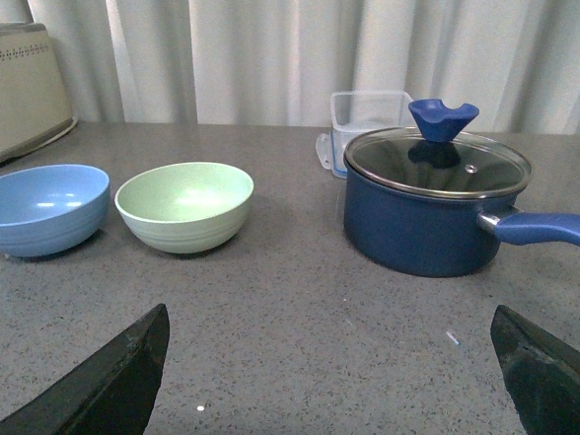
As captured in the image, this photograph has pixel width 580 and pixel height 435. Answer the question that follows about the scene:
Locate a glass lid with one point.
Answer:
(436, 160)

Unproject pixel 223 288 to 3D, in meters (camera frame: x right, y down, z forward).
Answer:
(-0.059, 0.063, 0.345)

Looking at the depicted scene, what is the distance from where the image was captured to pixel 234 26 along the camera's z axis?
0.70 metres

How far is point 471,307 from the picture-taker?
324 millimetres

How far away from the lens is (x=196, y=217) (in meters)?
0.45

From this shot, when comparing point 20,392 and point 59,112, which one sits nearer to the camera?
point 20,392

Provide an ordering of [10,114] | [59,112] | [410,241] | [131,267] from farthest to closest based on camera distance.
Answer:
1. [59,112]
2. [10,114]
3. [131,267]
4. [410,241]

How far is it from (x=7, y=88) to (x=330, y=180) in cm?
50.5

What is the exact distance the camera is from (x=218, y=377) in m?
0.26

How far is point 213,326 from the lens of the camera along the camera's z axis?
305 mm

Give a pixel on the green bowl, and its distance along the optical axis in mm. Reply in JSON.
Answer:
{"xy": [184, 203], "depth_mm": 450}

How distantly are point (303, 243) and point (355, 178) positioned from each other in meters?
0.09

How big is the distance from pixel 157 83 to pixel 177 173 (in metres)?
0.39

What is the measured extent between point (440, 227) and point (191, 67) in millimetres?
604

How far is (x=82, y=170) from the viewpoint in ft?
1.45

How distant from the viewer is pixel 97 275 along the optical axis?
0.36 m

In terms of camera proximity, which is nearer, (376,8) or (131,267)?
(131,267)

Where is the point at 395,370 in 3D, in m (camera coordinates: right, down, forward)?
(0.073, 0.106, 0.269)

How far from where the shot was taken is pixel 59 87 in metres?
0.71
